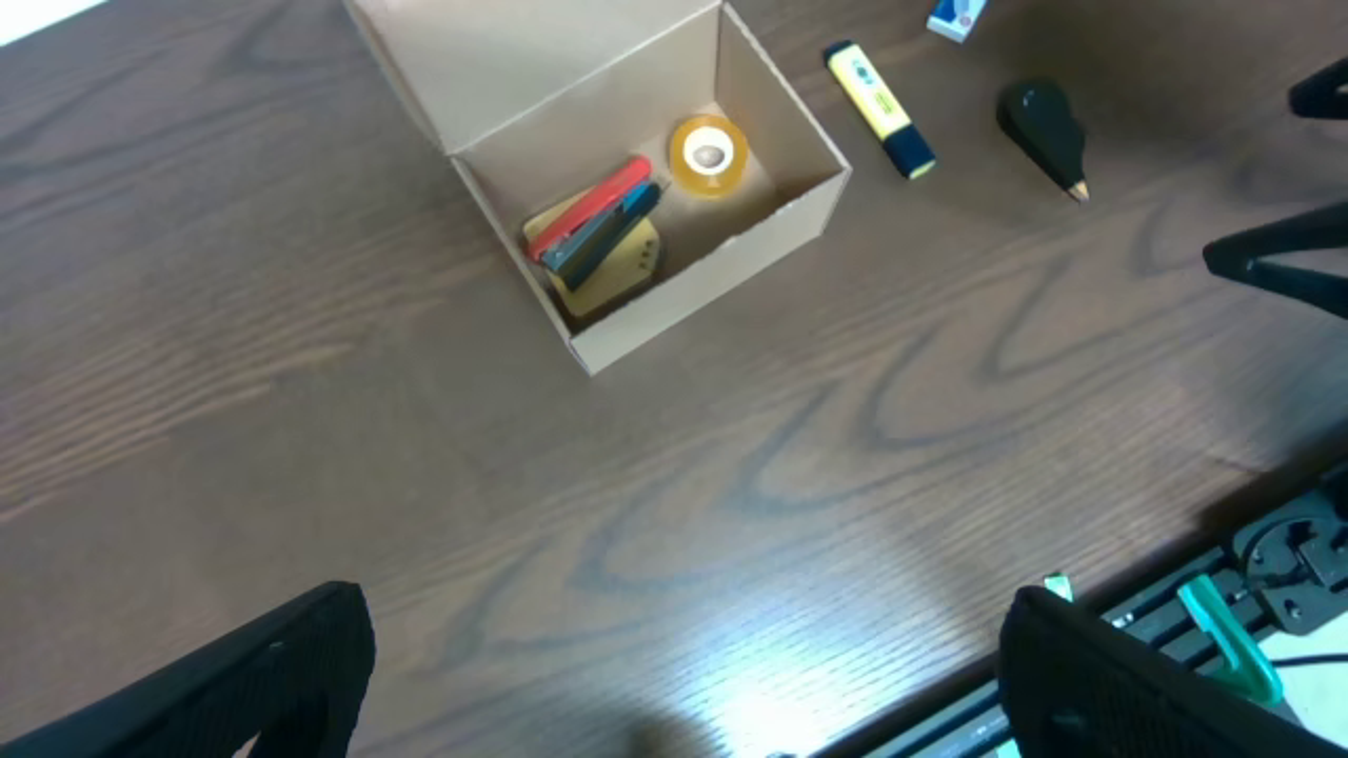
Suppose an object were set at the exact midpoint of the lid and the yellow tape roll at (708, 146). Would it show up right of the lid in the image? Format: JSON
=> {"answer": "yes"}
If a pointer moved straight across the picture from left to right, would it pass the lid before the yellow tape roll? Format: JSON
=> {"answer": "yes"}
